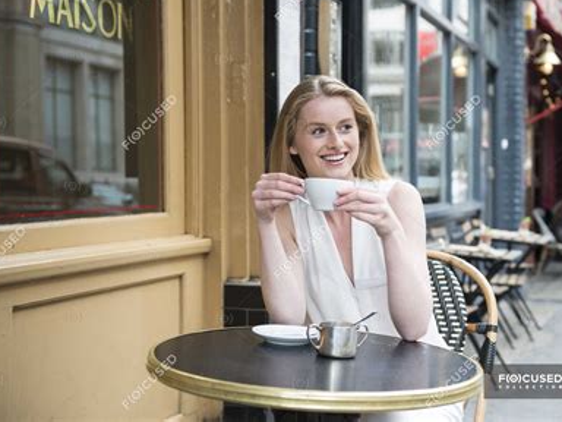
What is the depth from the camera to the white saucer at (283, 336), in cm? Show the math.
Edge pixels: (252, 332), (307, 335)
Real size parallel to the image plane ~ 15.1 cm
Size in the image = sqrt((307 - 252)**2 + (335 - 332)**2) = 55 px
Focal length ~ 770 px
Depth = focal length * real size / size in the image = 770 * 15.1 / 55 = 211.4 cm
